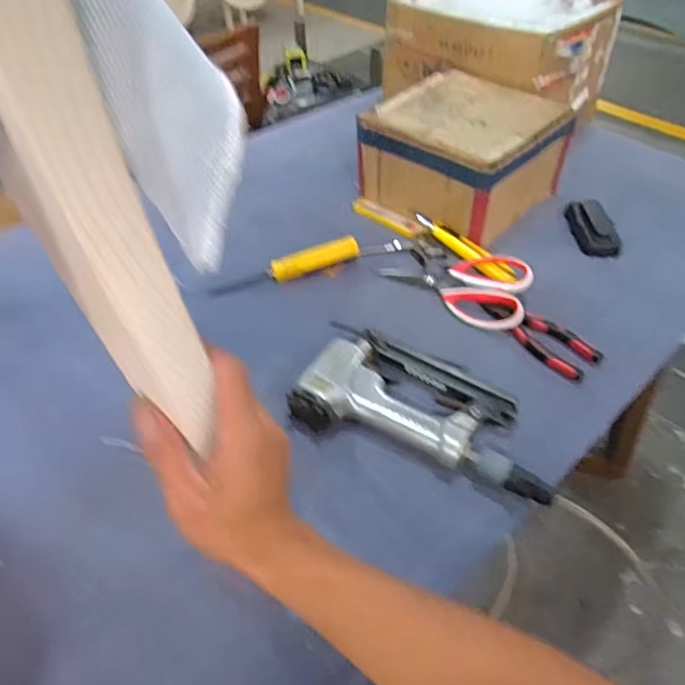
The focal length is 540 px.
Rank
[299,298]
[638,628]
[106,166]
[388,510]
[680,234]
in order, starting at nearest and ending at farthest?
[106,166] → [388,510] → [299,298] → [680,234] → [638,628]

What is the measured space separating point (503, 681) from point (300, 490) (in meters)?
0.237

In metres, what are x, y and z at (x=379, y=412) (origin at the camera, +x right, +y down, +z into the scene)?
(0.035, 0.067, 0.515)

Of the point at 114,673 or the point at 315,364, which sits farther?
the point at 315,364

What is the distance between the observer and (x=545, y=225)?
0.763 meters

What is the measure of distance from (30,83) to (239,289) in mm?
495

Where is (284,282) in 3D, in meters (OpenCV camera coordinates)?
(-0.074, -0.078, 0.689)

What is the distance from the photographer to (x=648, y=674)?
1031mm

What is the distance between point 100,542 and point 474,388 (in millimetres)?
377

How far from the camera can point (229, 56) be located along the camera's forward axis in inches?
52.49

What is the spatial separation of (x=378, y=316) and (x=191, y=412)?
0.380 m

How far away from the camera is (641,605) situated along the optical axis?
3.722 feet

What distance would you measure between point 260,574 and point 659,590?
1.187 metres

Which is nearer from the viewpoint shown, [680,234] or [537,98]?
[537,98]

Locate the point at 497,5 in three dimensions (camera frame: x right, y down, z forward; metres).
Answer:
(0.271, -0.588, 0.934)

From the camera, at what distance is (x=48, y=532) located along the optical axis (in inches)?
18.30

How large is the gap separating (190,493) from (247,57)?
131.0cm

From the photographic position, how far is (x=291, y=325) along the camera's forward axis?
644 mm

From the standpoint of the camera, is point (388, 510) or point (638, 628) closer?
point (388, 510)

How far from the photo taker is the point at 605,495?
4.301ft

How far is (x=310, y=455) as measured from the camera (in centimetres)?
51.0

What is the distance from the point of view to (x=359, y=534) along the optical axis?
47.0 centimetres

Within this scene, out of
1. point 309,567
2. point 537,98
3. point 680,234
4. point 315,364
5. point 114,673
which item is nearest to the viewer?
point 309,567
